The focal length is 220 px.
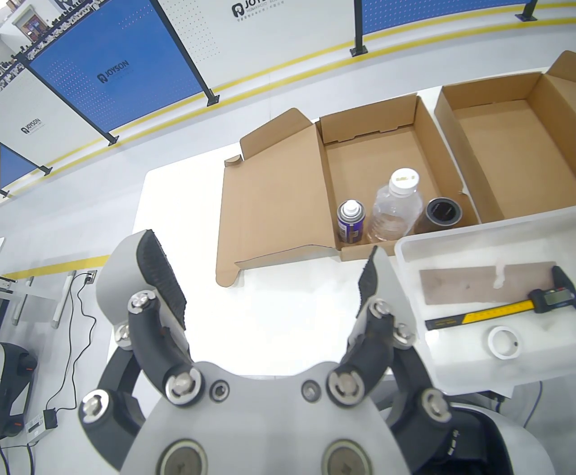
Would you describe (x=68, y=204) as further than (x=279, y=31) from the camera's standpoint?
Yes

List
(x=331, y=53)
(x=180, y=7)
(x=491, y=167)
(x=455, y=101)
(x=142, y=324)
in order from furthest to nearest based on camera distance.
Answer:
(x=331, y=53), (x=180, y=7), (x=455, y=101), (x=491, y=167), (x=142, y=324)

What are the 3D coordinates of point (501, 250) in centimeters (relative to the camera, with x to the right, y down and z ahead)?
(38.5, 1.8, 33.6)

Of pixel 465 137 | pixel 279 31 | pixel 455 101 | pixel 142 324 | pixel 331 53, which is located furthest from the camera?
pixel 331 53

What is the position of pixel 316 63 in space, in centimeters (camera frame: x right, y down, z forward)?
(42.4, -169.1, 199.3)

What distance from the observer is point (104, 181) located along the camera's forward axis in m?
2.26

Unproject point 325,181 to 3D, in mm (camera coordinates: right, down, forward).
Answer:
(103, -113, 421)

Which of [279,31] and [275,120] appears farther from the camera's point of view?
[279,31]

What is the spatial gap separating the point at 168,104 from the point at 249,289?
2711 millimetres

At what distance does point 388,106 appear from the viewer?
444 millimetres

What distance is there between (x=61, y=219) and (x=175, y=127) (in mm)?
1604

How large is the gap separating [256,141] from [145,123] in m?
2.68

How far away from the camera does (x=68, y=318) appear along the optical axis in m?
1.61

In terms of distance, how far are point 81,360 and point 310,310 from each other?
190.0 centimetres

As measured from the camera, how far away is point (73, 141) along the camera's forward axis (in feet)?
8.74

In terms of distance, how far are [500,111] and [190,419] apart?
0.72 meters

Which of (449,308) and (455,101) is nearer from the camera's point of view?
(449,308)

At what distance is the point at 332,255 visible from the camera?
41.5 centimetres

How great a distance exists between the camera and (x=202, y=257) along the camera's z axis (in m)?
0.52

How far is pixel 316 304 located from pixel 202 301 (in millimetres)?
249

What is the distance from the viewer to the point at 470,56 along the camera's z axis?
148.9cm

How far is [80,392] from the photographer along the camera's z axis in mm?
1327

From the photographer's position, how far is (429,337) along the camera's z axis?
0.33 meters
